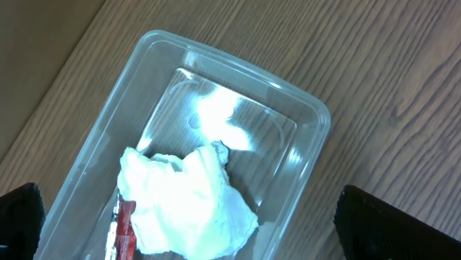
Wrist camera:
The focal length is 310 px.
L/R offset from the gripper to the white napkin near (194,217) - Right by 0.5 centimeters
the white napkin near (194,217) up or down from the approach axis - Down
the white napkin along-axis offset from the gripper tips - 15.8 centimeters
